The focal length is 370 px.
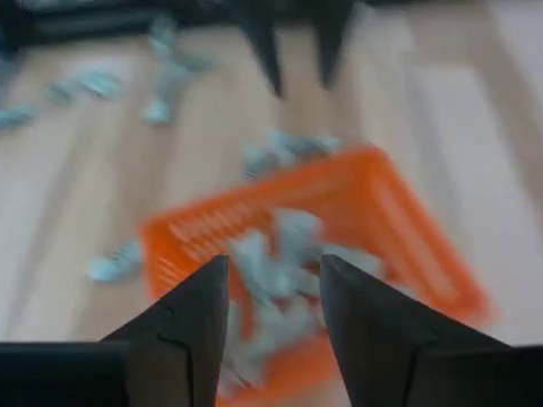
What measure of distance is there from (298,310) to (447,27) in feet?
1.043

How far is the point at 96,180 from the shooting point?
0.306 meters

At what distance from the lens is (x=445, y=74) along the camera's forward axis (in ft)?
1.100

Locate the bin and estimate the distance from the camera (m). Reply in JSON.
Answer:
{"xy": [408, 236], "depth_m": 0.214}

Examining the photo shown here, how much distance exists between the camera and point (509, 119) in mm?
301

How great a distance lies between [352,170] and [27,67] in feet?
1.345

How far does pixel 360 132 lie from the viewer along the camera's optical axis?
1.009ft

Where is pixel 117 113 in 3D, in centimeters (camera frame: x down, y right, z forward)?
(-8.8, -15.2, 35.1)

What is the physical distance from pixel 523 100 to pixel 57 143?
0.408 m

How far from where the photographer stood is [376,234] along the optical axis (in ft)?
0.806

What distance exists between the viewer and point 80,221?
284 mm

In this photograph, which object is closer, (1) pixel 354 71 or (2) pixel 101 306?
(2) pixel 101 306

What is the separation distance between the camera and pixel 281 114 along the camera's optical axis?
1.075ft

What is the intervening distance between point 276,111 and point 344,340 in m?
0.269

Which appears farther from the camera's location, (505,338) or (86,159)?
(86,159)

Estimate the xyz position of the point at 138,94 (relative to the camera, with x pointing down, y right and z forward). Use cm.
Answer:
(-11.1, -13.5, 36.4)

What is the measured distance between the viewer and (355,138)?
304 millimetres

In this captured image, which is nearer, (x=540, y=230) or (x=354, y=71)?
(x=540, y=230)
